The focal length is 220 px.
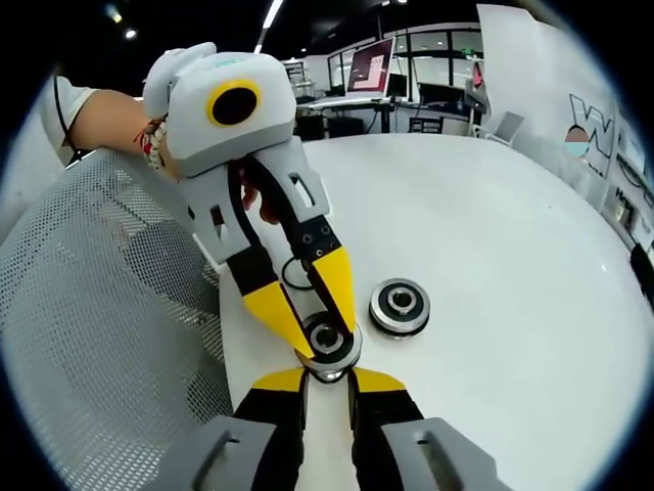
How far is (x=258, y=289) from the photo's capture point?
0.353 ft

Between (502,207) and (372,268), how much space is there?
0.266 meters

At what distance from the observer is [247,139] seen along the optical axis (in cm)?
9.2

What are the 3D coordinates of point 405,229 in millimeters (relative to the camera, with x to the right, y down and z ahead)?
(81, -34, 220)

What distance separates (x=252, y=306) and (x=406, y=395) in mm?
86

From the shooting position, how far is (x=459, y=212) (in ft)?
0.798

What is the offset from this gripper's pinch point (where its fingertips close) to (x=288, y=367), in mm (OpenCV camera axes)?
(-31, 8, 3)

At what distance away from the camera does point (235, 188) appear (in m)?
0.119

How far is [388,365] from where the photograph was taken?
0.409 feet

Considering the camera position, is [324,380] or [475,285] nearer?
[324,380]

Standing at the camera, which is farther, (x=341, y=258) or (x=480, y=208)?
(x=480, y=208)

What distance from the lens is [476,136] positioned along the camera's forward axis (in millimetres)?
1510

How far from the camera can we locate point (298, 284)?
0.584ft

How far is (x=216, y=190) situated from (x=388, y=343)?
145 millimetres

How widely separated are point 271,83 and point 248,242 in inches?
3.39

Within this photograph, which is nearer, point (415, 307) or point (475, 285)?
point (415, 307)

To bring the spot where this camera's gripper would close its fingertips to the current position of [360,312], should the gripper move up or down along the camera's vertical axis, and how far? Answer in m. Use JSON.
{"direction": "up", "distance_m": 0.024}

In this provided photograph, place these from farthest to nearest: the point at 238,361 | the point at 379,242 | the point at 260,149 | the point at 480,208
the point at 480,208
the point at 379,242
the point at 238,361
the point at 260,149

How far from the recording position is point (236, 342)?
142 mm

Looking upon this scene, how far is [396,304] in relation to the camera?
0.451 feet

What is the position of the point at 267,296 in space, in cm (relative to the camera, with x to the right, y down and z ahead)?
(-3.2, 1.8, 10.8)

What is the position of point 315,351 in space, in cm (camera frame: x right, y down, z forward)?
(-0.8, 5.2, 11.7)

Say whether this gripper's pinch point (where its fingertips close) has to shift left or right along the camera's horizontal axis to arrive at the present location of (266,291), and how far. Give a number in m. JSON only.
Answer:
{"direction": "left", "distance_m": 0.037}

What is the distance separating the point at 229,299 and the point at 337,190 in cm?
20.4

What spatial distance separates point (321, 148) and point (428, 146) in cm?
28.8

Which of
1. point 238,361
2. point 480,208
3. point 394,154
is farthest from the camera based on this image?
point 394,154

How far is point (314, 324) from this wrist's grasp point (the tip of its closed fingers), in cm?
2.6
